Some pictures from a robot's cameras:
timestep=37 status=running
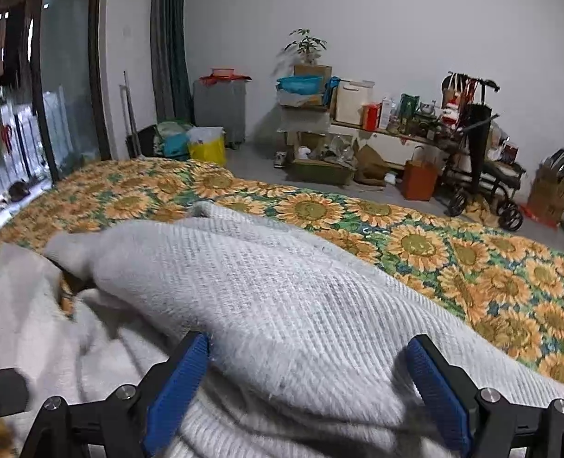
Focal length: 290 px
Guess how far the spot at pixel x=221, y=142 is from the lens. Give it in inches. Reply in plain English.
Maybe 86.0 inches.

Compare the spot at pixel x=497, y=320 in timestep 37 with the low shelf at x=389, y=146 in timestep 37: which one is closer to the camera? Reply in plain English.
The nearer one is the spot at pixel x=497, y=320 in timestep 37.

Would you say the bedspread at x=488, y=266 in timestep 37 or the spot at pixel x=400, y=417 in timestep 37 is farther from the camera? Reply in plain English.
I think the bedspread at x=488, y=266 in timestep 37.

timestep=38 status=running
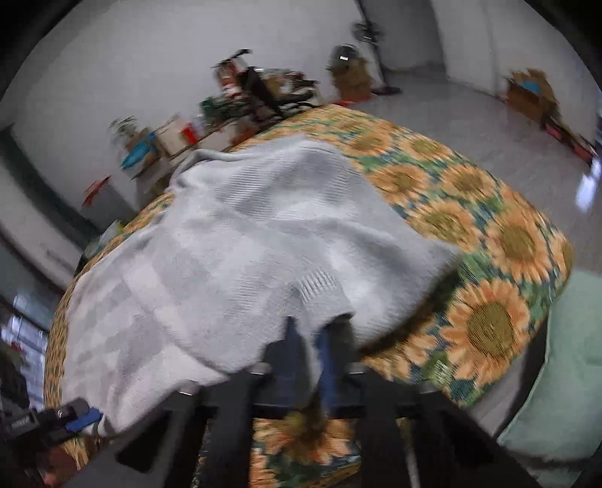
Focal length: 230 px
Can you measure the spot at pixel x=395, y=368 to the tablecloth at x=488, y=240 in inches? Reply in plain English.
Around 5.6 inches.

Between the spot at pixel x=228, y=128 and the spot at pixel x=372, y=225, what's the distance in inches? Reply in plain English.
About 86.1 inches.

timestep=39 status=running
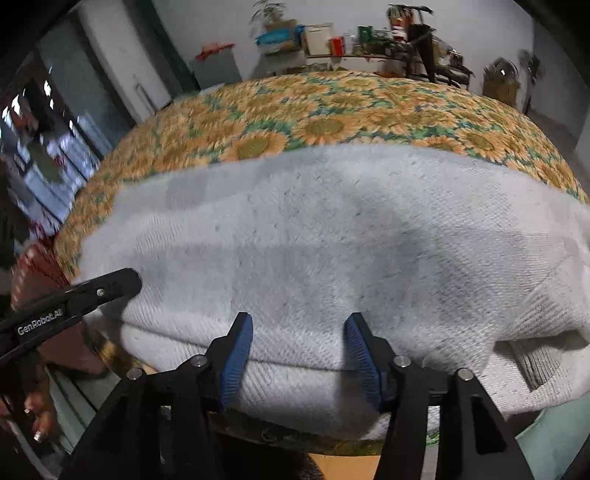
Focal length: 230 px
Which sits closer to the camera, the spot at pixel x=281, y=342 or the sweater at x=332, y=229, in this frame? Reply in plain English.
Pretty sure it's the spot at pixel x=281, y=342.

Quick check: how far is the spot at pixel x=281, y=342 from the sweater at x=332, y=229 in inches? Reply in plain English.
approx 2.7 inches

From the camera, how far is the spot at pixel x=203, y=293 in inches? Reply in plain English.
The spot at pixel x=203, y=293 sits about 5.2 inches away.

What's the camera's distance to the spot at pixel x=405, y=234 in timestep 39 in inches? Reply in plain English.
About 4.6 inches from the camera.

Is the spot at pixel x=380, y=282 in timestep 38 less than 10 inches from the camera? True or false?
True

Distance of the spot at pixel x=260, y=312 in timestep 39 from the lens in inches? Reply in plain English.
Maybe 4.7 inches.

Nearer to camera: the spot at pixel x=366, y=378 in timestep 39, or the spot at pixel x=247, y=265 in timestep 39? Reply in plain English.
Pretty sure it's the spot at pixel x=366, y=378 in timestep 39.

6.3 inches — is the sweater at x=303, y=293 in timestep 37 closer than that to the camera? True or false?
True

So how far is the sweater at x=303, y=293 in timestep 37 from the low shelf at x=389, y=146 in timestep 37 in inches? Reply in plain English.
My estimate is 79.9 inches.

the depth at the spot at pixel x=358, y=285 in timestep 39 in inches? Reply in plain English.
Roughly 4.5 inches.

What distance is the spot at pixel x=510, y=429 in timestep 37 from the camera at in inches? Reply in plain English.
1.6 inches.

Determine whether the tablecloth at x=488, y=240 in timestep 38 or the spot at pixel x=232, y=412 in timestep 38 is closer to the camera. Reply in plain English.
The spot at pixel x=232, y=412 in timestep 38.

